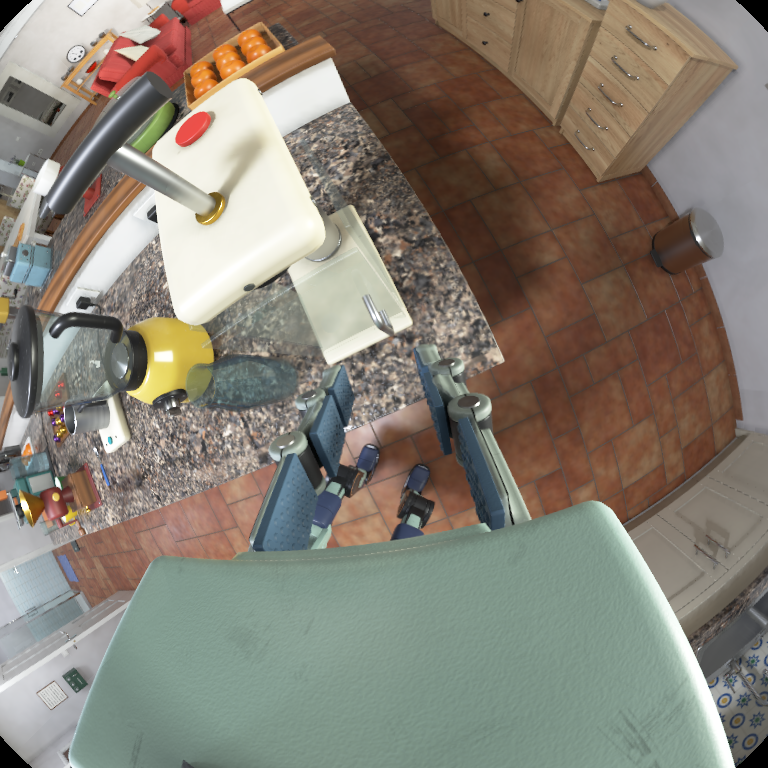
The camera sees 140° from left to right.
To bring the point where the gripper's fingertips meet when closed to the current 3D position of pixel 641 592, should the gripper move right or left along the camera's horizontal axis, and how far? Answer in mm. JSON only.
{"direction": "right", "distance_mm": 33}

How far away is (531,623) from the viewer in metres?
0.03

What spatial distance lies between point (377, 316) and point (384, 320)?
3.13 inches

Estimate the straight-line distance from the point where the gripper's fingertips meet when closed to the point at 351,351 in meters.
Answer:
0.32

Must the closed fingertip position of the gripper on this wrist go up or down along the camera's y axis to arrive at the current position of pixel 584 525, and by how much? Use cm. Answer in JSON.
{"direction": "down", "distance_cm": 1.8}

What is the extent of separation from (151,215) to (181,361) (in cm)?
36.6

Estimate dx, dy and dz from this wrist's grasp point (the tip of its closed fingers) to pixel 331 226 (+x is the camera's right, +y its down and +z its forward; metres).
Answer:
(-0.078, -0.238, 0.254)

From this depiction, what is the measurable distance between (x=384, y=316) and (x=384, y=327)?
71 millimetres

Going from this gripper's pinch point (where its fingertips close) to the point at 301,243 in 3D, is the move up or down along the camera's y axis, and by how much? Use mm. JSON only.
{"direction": "up", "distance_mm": 83}

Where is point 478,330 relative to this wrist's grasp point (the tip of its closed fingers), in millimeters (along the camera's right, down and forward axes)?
(145, -84, 289)

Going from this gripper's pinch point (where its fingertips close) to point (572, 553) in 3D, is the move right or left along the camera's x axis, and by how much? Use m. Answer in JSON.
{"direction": "right", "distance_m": 0.027}

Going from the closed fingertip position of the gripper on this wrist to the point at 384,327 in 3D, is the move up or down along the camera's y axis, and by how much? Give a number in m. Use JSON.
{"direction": "up", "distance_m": 0.056}

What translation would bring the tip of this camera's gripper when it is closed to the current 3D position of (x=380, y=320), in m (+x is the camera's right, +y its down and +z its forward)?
(-0.003, -0.061, 0.114)

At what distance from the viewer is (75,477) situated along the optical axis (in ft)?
2.06

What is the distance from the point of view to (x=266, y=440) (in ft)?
1.75

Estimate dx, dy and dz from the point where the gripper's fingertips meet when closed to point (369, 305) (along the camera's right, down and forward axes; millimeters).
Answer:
(-13, -75, 111)

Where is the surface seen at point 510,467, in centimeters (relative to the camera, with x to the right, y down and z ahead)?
(58.2, 38.4, 133.1)

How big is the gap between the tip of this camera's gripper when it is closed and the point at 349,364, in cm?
33.4

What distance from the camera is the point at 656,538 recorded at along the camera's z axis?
0.92 meters

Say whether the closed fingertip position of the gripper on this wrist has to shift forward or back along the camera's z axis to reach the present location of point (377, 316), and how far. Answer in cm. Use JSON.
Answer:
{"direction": "forward", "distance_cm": 11.2}
